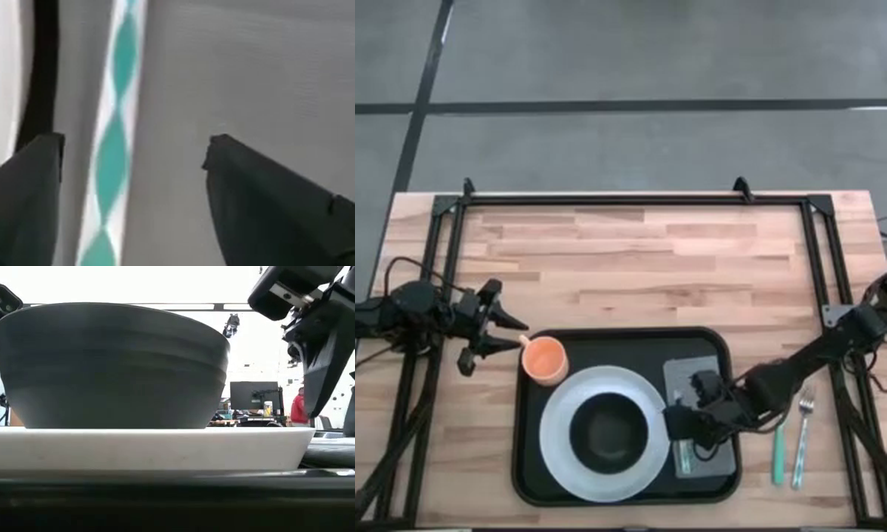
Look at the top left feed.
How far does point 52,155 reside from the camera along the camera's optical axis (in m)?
0.092

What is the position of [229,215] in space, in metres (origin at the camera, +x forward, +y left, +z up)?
(0.097, -0.009, -0.015)

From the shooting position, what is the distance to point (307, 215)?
0.074 m

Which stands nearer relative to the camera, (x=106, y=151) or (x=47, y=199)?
(x=47, y=199)

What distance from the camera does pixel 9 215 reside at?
0.068m

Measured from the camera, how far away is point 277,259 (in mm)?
79

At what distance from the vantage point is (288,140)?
0.127 m

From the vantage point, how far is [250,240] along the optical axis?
0.089 metres

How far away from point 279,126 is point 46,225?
6.4cm

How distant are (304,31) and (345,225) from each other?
0.056 m

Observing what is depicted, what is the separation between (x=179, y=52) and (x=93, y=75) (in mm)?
24

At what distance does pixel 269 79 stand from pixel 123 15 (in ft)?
0.126

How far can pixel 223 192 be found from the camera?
0.099 meters

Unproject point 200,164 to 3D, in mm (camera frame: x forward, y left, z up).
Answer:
(137, -5, -8)

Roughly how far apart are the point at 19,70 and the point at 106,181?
41mm

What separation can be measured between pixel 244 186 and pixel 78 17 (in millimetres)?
65

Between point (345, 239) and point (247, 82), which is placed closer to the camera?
point (345, 239)

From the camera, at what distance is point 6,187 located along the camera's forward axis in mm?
76

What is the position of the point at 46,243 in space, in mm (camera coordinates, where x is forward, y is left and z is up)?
(88, 23, -20)

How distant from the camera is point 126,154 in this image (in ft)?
0.456
